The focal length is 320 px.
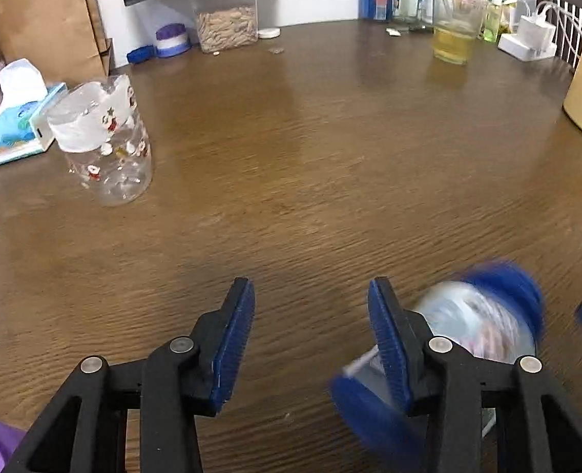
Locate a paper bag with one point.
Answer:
(46, 12)

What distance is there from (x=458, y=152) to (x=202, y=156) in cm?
23.1

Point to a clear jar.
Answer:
(107, 145)

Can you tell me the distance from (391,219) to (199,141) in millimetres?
187

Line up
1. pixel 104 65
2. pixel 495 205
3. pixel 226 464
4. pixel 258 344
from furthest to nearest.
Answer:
1. pixel 104 65
2. pixel 495 205
3. pixel 258 344
4. pixel 226 464

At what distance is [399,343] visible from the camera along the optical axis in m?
0.080

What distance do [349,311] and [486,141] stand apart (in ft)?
0.741

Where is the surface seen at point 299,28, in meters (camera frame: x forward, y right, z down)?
(0.492, 0.011, -0.381)

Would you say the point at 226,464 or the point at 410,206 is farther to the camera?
the point at 410,206

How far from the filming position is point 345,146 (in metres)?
0.260

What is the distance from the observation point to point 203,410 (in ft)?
0.219

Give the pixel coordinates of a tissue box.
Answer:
(20, 119)

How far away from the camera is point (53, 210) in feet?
0.783

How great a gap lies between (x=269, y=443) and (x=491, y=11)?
30.10 inches

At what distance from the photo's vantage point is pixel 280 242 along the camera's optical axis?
0.670 feet

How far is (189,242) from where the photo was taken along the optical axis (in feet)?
0.682

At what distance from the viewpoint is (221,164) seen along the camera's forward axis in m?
0.256

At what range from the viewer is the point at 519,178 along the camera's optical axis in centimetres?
22.5

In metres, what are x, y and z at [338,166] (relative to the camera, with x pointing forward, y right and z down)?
(0.244, 0.038, -0.055)

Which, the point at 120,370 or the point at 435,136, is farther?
the point at 435,136
